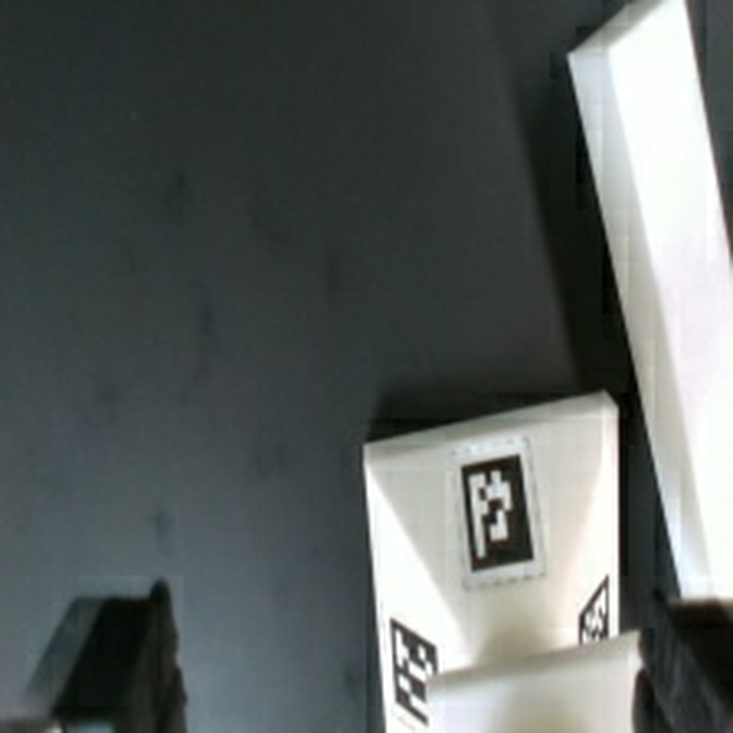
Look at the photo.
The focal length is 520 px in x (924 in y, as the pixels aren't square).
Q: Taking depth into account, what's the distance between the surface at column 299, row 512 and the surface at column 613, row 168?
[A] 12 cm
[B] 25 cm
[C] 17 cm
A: A
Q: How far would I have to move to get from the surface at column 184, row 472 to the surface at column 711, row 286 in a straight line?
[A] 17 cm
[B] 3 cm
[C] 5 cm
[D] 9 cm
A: A
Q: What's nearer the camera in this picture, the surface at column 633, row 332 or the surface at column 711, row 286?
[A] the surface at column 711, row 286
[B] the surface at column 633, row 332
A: A
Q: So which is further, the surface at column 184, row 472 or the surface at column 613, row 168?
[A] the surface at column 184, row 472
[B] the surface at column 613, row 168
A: A
